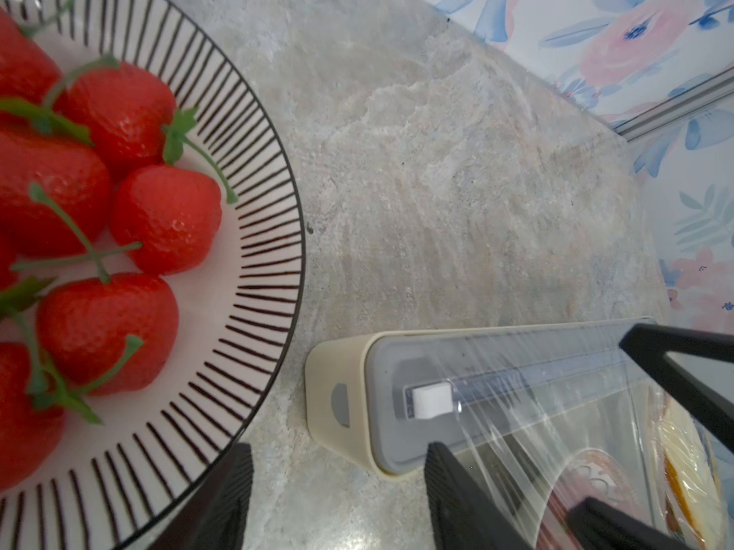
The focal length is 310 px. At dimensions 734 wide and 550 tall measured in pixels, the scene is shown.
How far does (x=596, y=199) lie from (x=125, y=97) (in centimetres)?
55.8

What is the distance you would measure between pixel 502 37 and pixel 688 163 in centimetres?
45.8

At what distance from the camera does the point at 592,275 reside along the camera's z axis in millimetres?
413

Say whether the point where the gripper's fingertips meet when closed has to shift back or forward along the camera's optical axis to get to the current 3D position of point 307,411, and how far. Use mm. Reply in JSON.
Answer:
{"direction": "forward", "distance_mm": 63}

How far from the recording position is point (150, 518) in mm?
91

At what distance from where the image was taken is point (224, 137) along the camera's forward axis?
137mm

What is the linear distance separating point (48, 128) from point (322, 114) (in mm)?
148

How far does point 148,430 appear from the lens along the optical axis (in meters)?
0.109

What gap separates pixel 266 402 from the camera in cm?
14.8

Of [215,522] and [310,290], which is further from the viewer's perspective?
[310,290]

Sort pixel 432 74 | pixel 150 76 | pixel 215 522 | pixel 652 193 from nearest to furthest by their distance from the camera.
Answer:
pixel 215 522, pixel 150 76, pixel 432 74, pixel 652 193

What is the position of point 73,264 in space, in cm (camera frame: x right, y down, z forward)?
(-10.1, -0.3, 9.8)

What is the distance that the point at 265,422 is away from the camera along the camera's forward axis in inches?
5.75

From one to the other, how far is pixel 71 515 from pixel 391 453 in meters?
0.106

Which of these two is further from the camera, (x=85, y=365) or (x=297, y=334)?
(x=297, y=334)

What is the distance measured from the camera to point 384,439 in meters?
0.116

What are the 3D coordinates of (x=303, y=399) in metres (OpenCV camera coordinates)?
(-0.034, 0.062, 0.160)

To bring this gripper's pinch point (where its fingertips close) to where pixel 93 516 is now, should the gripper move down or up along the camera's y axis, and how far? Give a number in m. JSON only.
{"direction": "down", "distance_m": 0.020}

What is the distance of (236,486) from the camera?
0.252 ft

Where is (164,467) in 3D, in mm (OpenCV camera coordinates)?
(-71, 63, 101)

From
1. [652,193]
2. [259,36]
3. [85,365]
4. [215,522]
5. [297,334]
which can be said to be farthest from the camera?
[652,193]

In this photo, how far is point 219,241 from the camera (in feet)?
0.456

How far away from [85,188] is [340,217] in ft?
0.424

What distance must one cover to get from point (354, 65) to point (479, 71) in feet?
0.591

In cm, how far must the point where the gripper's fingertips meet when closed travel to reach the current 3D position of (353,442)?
2.9

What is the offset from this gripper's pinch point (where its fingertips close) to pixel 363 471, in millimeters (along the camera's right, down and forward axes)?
(5, 51, 77)

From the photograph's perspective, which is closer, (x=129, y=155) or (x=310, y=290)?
(x=129, y=155)
